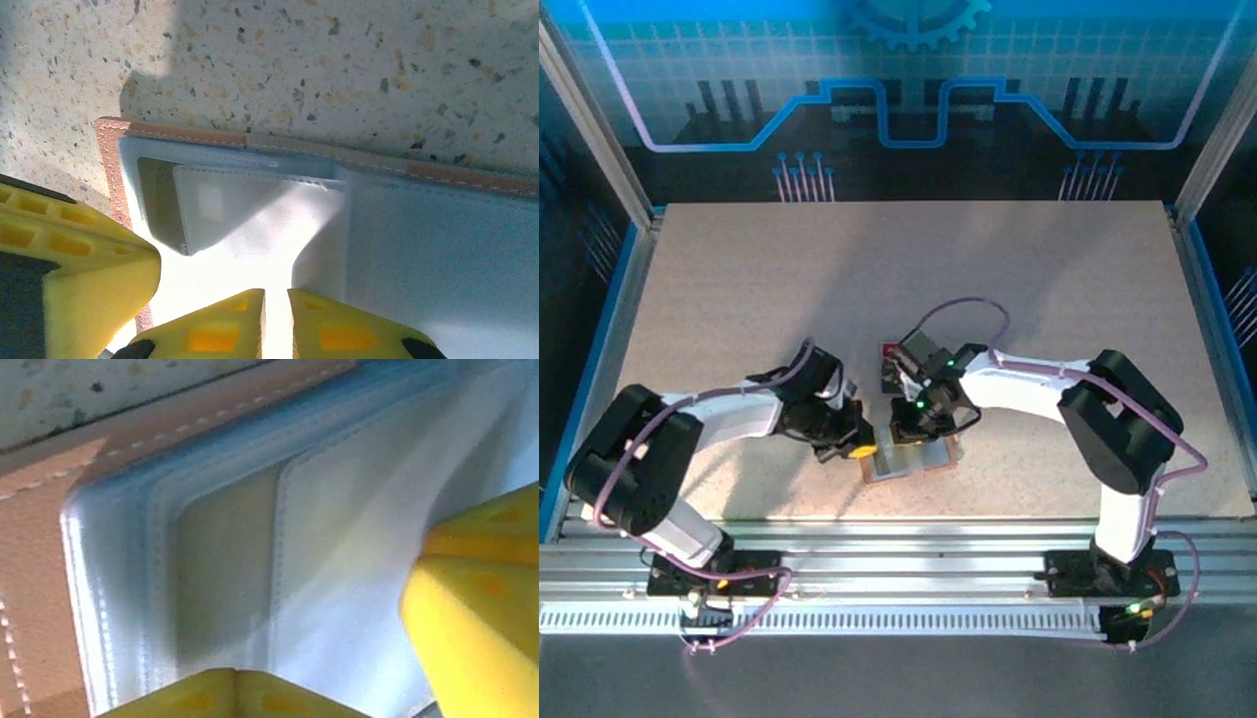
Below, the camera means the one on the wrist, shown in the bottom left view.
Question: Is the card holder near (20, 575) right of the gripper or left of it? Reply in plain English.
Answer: To reach the card holder near (20, 575), the hand has to go left.

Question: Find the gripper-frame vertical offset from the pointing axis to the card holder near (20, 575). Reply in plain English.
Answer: Relative to where the jaws point in the wrist view, the card holder near (20, 575) is 1.2 inches up.

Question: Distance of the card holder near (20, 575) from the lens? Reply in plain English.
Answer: From where the picture was taken, the card holder near (20, 575) is about 2.7 inches away.

